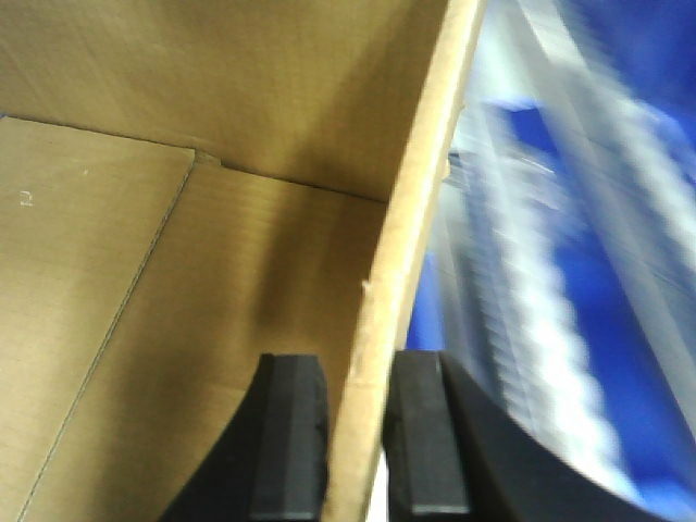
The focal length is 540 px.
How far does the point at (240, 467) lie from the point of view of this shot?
7.8cm
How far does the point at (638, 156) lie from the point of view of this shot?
52.5cm
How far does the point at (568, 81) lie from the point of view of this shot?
62.1cm
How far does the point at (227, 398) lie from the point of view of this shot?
28.4cm
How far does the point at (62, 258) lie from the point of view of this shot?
31.7cm
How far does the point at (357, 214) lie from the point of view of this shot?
33.3cm
